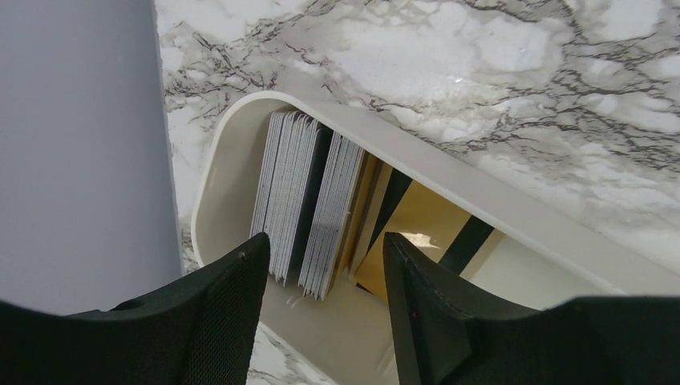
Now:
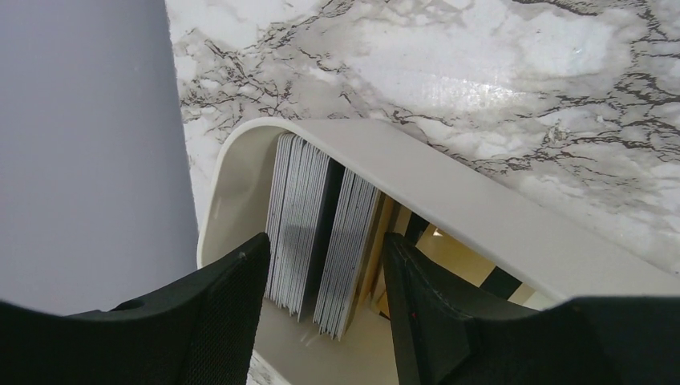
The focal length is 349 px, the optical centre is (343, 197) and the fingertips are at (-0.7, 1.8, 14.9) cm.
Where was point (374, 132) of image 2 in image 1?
[356, 115]
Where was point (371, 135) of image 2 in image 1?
[354, 117]
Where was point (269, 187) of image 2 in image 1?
[259, 162]
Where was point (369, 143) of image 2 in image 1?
[350, 121]
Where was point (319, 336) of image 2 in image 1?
[304, 298]
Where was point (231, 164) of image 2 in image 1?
[227, 137]
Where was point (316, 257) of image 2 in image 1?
[301, 226]
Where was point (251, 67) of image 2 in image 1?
[238, 59]
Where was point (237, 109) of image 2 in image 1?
[223, 98]
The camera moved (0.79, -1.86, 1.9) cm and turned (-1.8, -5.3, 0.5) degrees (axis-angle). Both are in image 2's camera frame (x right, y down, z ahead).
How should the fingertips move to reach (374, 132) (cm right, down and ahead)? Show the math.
In image 1: (356, 115)
Lens distortion: small
With the camera's turn undone = (356, 115) rotated by (1.8, 5.3, -0.5) degrees = (388, 102)
Parallax in y = 102 - 132 = -30 px
Pixels from centre = 102 - 197 = -95 px
Depth = (focal length × move down - pixels from centre × move ahead) / parallax = (349 × (-1.86) - (-95) × 1.9) / (-30) = (-649.14 - (-180.5)) / (-30) = -468.64 / (-30) = 15.6 cm
Right of the camera = (x - centre x) × depth / focal length = (374 - 343) × 15.6 / 349 = 1.4 cm
Down from the camera = (y - centre y) × depth / focal length = (132 - 197) × 15.6 / 349 = -2.9 cm
Offset = (right, down, depth) - fingertips = (1.4, -2.9, 15.6) - (-0.7, 1.8, 14.9) = (2.1, -4.7, 0.7) cm
Between the fingers? no
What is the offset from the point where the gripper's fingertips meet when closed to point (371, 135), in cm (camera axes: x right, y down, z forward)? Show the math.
In image 1: (354, 117)
Lens distortion: small
With the camera's turn undone = (354, 117) rotated by (1.8, 5.3, -0.5) degrees = (386, 105)
Parallax in y = 105 - 135 = -30 px
Pixels from centre = 105 - 197 = -92 px
Depth = (focal length × move down - pixels from centre × move ahead) / parallax = (349 × (-1.86) - (-92) × 1.9) / (-30) = (-649.14 - (-174.8)) / (-30) = -474.34 / (-30) = 15.8 cm
Right of the camera = (x - centre x) × depth / focal length = (371 - 343) × 15.8 / 349 = 1.3 cm
Down from the camera = (y - centre y) × depth / focal length = (135 - 197) × 15.8 / 349 = -2.8 cm
Offset = (right, down, depth) - fingertips = (1.3, -2.8, 15.8) - (-0.7, 1.8, 14.9) = (2.0, -4.6, 0.9) cm
Between the fingers? no
